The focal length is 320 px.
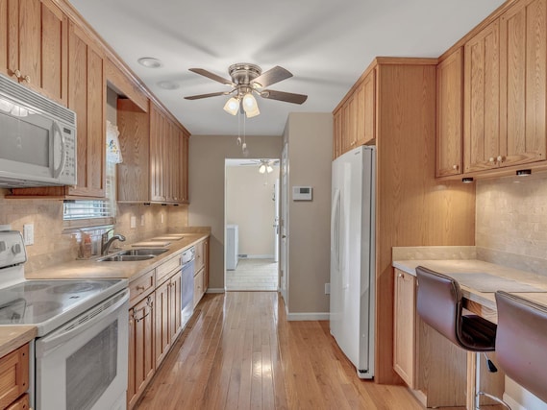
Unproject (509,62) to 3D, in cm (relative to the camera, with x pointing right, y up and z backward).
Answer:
(128, 77, -178)

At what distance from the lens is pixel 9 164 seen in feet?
4.16

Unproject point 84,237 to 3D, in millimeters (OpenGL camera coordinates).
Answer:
(-1433, -247, -2431)

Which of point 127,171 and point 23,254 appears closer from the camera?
point 23,254

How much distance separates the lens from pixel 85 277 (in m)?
1.76

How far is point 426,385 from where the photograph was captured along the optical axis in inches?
83.5

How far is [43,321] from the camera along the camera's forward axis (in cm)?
114

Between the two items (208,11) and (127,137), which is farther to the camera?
(127,137)

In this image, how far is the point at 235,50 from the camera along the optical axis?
2.27 metres

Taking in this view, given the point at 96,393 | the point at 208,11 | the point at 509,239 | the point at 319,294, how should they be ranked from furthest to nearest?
the point at 319,294, the point at 509,239, the point at 208,11, the point at 96,393

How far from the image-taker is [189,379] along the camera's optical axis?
96.3 inches

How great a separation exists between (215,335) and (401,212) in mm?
2169

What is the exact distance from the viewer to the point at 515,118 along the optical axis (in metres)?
1.73

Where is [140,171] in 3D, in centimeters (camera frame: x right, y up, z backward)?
(-131, 33, -319)

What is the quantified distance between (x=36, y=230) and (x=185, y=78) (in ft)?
5.36

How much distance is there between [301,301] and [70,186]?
279 cm

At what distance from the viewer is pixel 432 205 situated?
8.10 ft

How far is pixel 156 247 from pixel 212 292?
1974 millimetres

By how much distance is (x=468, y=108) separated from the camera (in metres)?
2.11

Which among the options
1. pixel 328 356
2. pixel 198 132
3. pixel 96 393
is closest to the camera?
pixel 96 393

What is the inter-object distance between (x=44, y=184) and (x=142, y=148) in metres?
1.66

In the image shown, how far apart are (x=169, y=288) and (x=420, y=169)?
223 cm

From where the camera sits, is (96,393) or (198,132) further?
(198,132)
